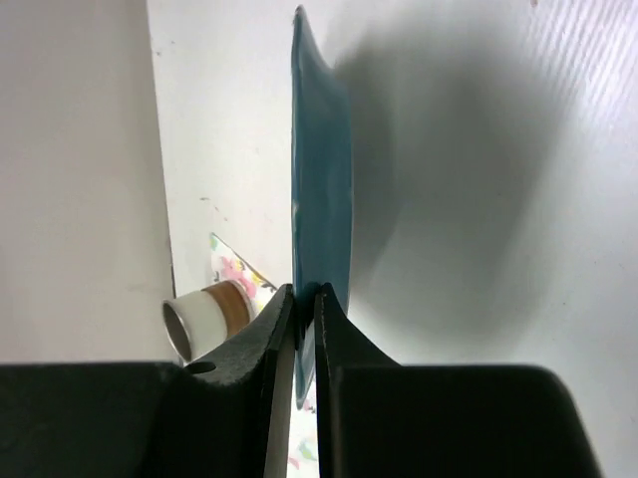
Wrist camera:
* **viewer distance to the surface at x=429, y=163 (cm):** 24.6
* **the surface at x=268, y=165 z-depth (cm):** 37.7
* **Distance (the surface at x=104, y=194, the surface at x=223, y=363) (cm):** 56.8
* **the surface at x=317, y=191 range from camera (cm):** 15.2
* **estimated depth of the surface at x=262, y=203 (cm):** 40.4
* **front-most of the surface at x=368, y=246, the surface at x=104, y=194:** surface at x=368, y=246
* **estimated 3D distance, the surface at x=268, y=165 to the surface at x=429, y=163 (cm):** 17.8
